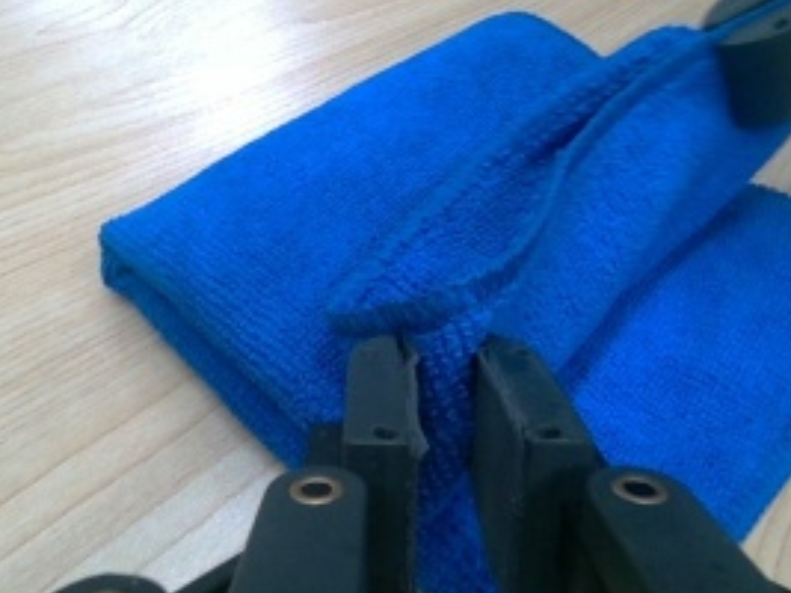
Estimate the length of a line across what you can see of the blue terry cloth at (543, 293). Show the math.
True span: about 14.5 cm
Edge pixels: (339, 95), (763, 505)
Span in the image = sqrt((763 - 339)^2 + (505 - 95)^2) = 590 px
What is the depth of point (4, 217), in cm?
17.4
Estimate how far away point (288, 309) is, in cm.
13.9
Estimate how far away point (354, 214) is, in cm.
15.7
